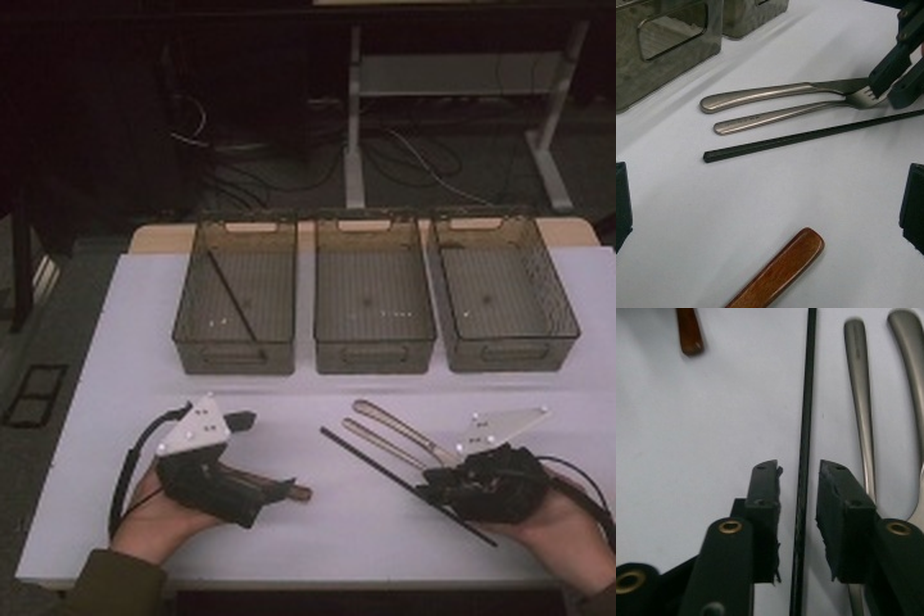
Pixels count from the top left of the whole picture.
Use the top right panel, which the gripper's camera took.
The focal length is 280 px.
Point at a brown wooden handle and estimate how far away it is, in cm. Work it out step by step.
Position in the image: (780, 268)
Endpoints: (766, 266), (787, 285)
Size in the image = sqrt((787 - 766)^2 + (285 - 266)^2) = 28 px
Physical size ≈ 1.3 cm
Depth = focal length * physical size / size in the image = 280 * 1.3 / 28 = 13.0 cm
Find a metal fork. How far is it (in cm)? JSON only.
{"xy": [777, 117], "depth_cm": 23.3}
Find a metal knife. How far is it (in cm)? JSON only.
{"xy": [770, 95], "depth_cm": 25.3}
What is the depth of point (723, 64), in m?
0.290
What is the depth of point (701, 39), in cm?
26.5
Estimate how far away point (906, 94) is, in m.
0.205
